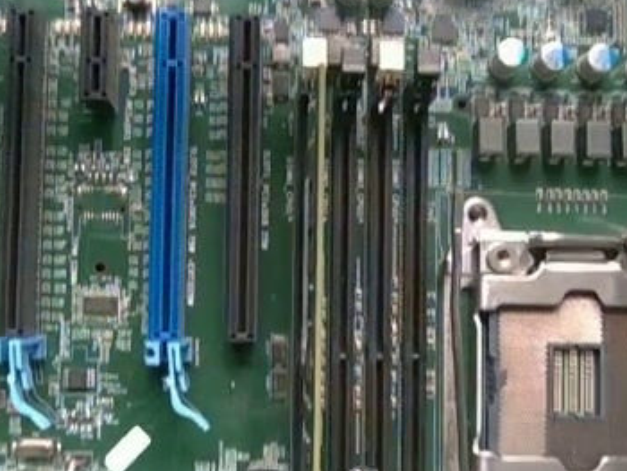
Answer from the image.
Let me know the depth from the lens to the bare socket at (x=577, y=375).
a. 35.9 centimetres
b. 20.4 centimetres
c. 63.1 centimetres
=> b
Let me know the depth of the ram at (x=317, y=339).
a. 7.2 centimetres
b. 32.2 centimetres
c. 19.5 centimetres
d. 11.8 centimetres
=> c
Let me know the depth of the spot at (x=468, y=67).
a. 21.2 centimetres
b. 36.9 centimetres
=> a
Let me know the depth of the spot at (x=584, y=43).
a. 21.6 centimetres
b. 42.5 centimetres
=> a
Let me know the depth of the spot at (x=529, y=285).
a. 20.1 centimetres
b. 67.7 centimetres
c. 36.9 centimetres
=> a
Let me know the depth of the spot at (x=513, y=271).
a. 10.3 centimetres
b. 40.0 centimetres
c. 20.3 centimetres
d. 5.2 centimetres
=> c
